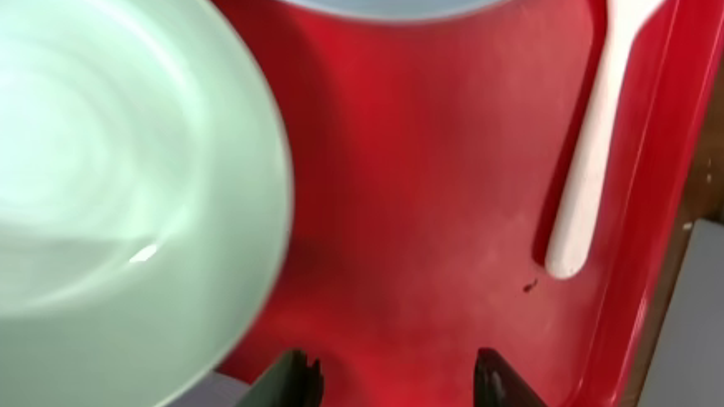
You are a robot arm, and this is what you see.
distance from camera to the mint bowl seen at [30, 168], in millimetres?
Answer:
around 143 millimetres
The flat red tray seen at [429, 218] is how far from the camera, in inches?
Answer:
around 7.7 inches
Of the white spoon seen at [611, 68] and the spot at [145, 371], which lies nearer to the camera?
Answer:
the spot at [145, 371]
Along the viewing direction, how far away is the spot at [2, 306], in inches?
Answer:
around 6.0 inches
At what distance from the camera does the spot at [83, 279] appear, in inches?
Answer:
around 6.2 inches
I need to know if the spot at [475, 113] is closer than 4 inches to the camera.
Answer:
nope
